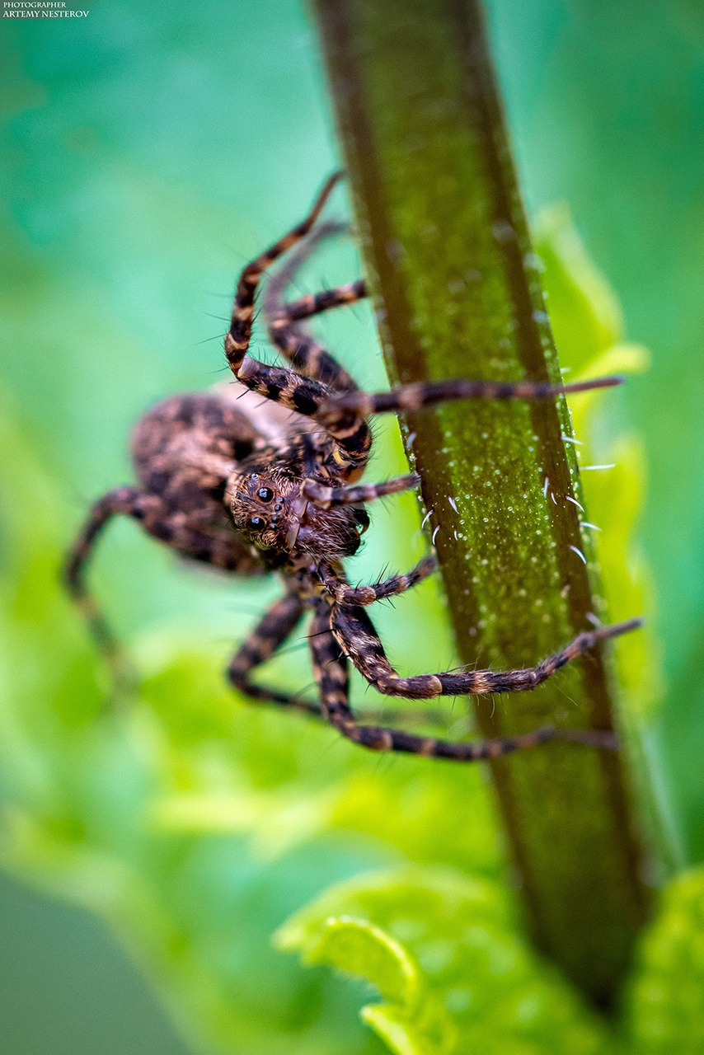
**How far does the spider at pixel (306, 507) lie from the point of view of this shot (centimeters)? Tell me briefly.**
The camera is separated from the spider at pixel (306, 507) by 4 cm.

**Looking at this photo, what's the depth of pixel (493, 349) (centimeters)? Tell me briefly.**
Pixel (493, 349) has a depth from the camera of 3 cm.

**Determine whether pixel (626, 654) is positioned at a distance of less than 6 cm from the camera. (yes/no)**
Yes.

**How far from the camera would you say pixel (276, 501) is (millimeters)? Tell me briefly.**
Relative to the camera, pixel (276, 501) sits at a depth of 37 mm.

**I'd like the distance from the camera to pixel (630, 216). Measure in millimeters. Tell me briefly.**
The camera sees pixel (630, 216) at a depth of 41 mm.

